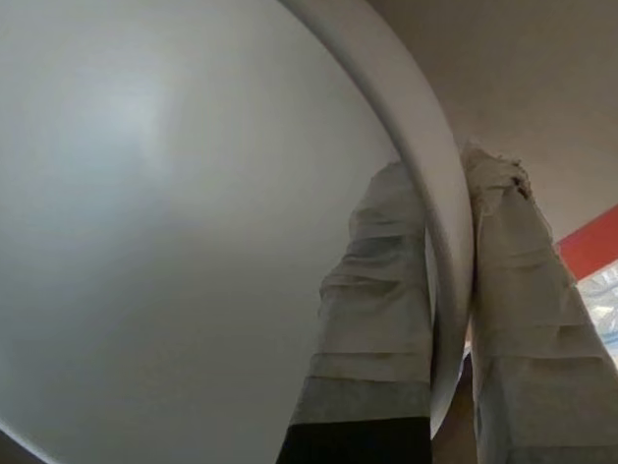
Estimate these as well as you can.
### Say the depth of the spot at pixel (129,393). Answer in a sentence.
The distance between the lens and the spot at pixel (129,393) is 17.5 cm.

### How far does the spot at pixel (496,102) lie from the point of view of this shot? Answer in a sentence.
In camera coordinates, the spot at pixel (496,102) has a depth of 12.5 cm.

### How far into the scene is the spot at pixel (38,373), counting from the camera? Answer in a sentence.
Judging by eye, the spot at pixel (38,373) is 17.4 cm from the camera.

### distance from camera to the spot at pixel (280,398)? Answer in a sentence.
The distance between the lens and the spot at pixel (280,398) is 16.8 cm.

